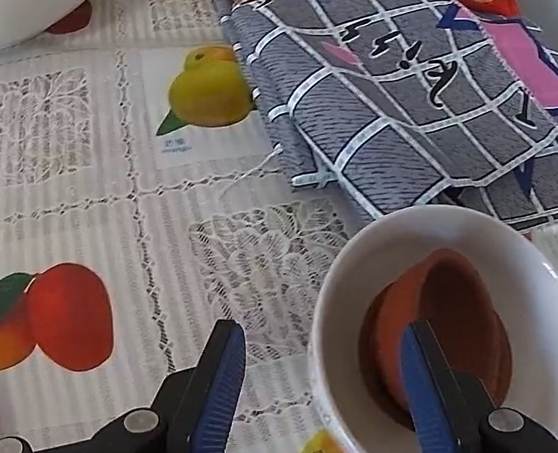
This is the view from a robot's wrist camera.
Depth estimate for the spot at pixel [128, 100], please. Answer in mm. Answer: approximately 265 mm
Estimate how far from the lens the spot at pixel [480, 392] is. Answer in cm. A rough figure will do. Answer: approximately 9 cm
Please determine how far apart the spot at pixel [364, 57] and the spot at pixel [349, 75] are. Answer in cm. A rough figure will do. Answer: approximately 4 cm
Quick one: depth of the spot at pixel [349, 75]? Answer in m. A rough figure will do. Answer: approximately 0.24 m
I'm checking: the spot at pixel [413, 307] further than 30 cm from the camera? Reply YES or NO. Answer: NO
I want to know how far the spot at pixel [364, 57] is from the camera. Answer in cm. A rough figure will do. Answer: approximately 27 cm
